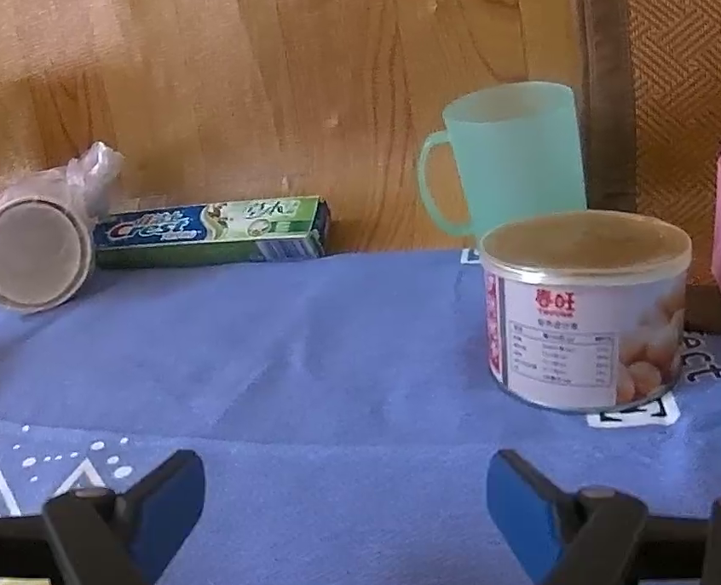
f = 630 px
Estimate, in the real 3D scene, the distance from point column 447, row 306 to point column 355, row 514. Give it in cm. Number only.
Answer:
15.7
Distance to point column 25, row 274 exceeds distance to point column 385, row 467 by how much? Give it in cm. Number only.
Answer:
19.6
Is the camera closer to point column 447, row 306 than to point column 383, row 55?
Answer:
Yes
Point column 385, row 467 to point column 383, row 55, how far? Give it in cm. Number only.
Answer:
32.6
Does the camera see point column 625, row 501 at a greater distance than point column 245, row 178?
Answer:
No
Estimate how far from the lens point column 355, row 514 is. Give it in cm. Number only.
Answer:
18.7
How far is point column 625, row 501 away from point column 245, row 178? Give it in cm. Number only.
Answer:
45.3
